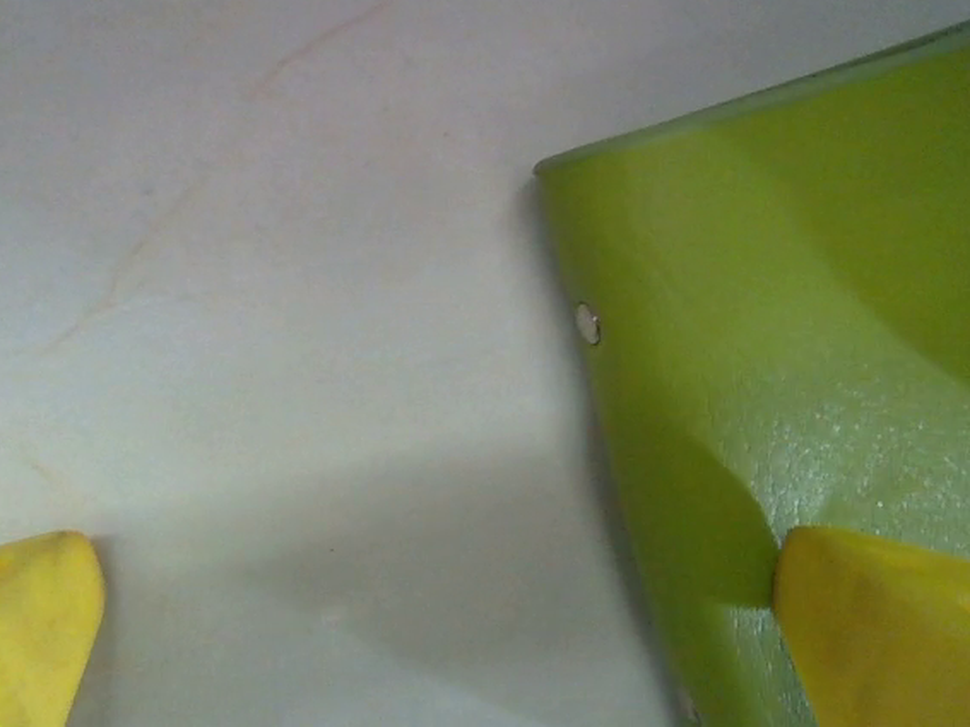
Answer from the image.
> I want to know the distance between the gripper fingertips and the small metal stud seen at 587,320. Reply in plain English.
Around 0.040 m to the small metal stud seen at 587,320.
